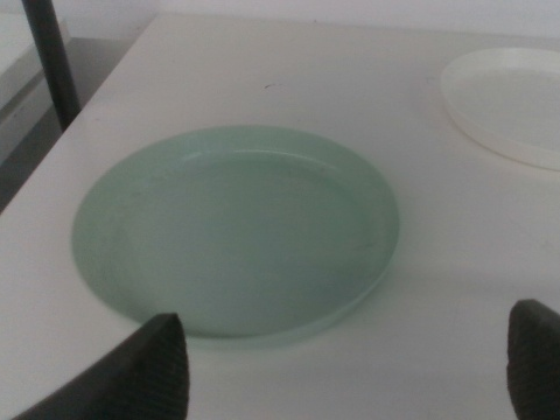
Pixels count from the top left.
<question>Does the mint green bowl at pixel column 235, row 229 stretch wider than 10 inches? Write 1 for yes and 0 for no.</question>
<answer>0</answer>
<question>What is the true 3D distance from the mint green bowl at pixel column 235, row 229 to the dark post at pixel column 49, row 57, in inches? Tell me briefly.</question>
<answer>Best guess: 7.8 inches.</answer>
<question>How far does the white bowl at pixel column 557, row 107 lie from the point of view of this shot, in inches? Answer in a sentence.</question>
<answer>That's 18.4 inches.</answer>
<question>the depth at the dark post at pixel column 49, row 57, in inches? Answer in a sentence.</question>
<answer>Its depth is about 15.1 inches.</answer>
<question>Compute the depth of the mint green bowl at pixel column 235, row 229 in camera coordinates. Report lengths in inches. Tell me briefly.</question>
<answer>12.7 inches, roughly.</answer>
